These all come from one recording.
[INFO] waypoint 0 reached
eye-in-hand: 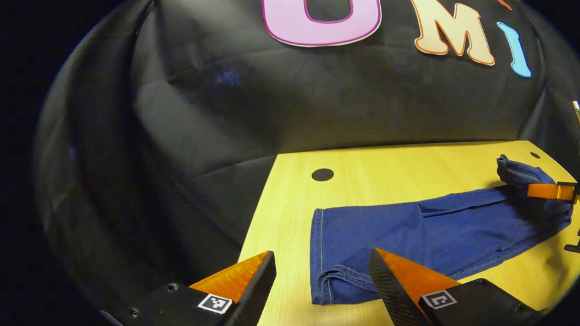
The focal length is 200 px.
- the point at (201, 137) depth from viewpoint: 549 mm
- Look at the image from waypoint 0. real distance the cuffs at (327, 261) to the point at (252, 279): 192 mm
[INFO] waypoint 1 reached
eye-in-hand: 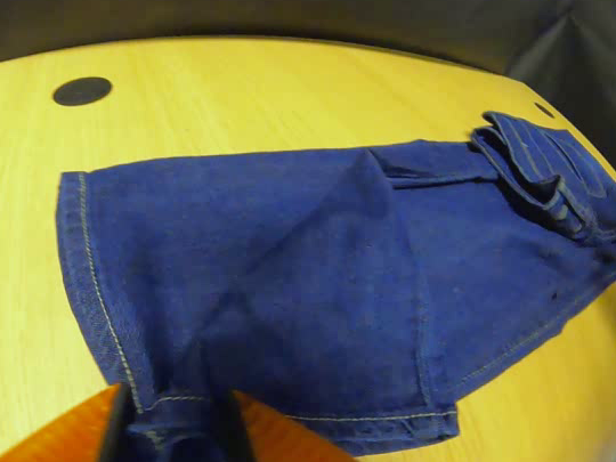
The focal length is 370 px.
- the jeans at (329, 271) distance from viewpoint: 189 mm
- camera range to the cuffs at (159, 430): 102 mm
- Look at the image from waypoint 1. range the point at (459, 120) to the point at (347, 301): 378 mm
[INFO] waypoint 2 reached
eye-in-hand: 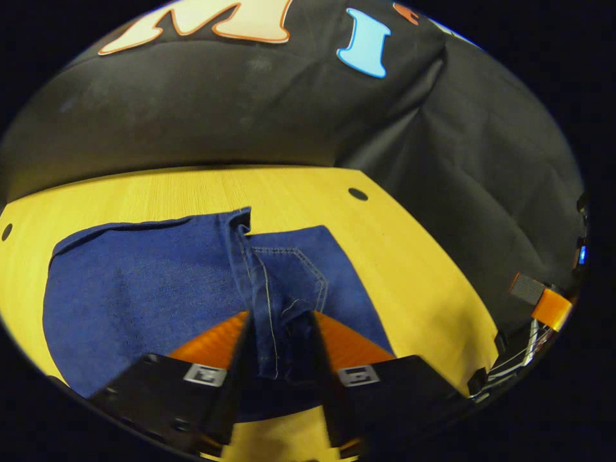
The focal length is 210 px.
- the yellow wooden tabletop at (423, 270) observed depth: 372 mm
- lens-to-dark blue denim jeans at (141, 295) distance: 147 mm
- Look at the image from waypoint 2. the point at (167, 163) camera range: 316 mm
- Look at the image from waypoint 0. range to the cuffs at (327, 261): 250 mm
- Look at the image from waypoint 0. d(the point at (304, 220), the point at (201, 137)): 410 mm
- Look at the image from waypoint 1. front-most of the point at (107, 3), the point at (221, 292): the point at (221, 292)
